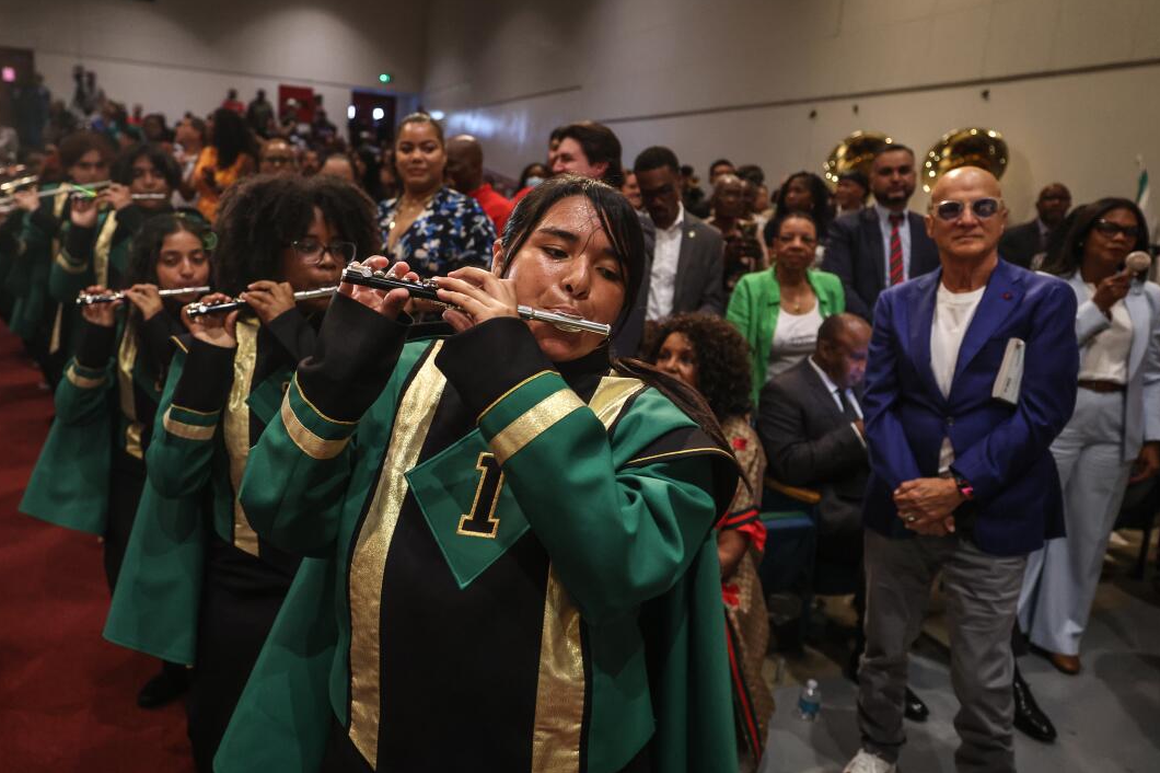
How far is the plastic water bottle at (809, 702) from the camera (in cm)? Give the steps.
Opposite edges: (811, 678), (808, 720)
Physical size ≈ 15.2 cm
Size in pixels = sqrt((811 - 808)^2 + (720 - 678)^2) = 42 px
Focal length ≈ 830 px
Distance = focal length * physical size / size in pixels = 830 * 15.2 / 42 = 300.4 cm
